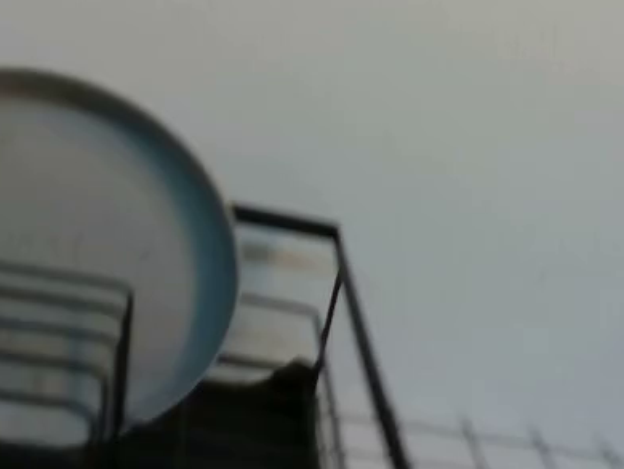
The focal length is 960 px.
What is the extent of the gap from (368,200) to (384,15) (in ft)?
0.334

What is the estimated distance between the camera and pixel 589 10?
507 mm

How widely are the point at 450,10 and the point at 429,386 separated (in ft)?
0.739

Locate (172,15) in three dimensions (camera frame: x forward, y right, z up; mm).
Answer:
(492, -70, 111)

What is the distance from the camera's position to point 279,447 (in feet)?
1.634

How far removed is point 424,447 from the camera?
587 mm

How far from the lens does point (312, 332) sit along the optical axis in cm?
55.9

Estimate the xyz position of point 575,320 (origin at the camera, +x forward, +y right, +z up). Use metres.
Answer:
(0.577, 0.159, -0.052)

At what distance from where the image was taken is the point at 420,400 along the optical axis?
0.586 metres

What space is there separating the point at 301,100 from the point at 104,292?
0.147 meters

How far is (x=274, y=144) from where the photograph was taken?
1.704 feet

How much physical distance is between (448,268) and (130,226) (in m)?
0.199

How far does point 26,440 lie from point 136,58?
196 mm

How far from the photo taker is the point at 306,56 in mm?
504

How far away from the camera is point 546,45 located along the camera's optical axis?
20.13 inches

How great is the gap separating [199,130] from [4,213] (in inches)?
4.76

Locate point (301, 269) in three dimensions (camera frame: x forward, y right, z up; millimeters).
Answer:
(542, -6, -20)

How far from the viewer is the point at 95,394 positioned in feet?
1.461
